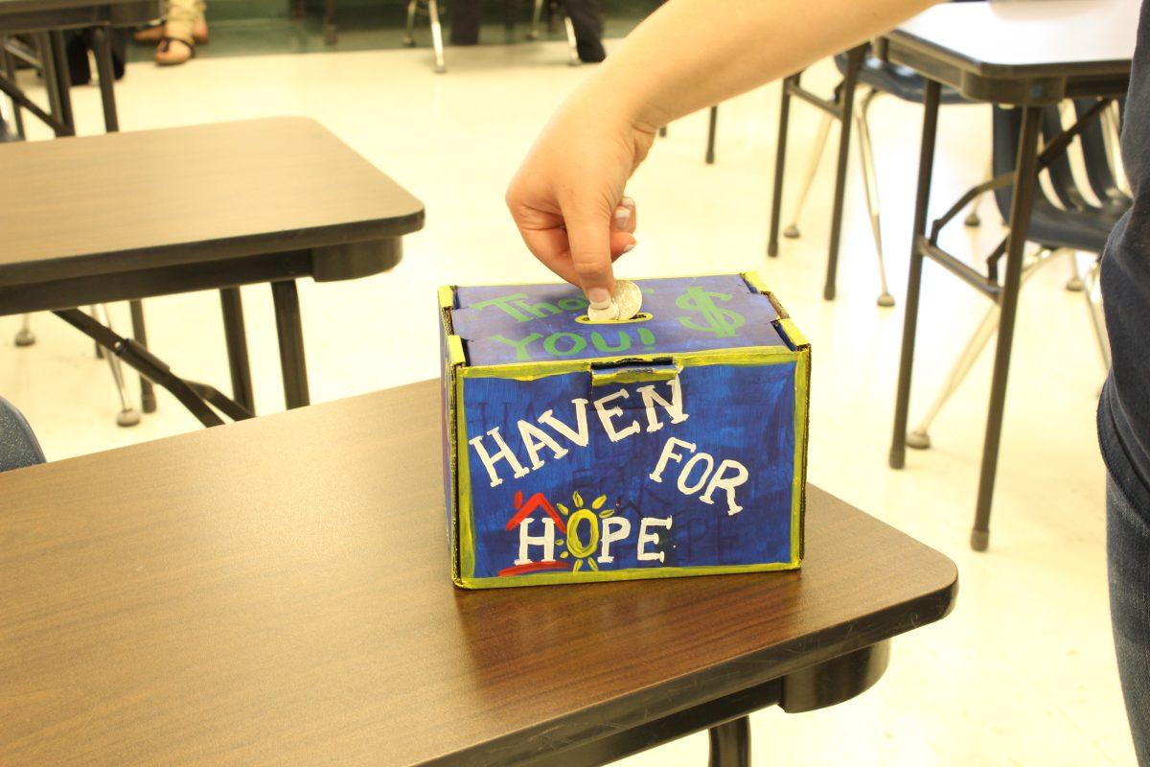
**Question:** The blue painted box at (622, 432): how wide?
**Answer:** 0.21 metres.

**Question:** Find which of the blue painted box at (622, 432) and the table leg at (1008, 316) lies farther from the camera.
**Answer:** The table leg.

**Question:** I need the length of the box lid.
**Answer:** 0.23 metres.

**Question:** If I drew a straight line from the box lid at (644, 335) to the blue painted box at (622, 432), how long would it be?
**Answer:** 0.07 metres.

**Question:** Where along the depth axis is the box lid, counting from the camera?
**Answer:** 1.30 metres.

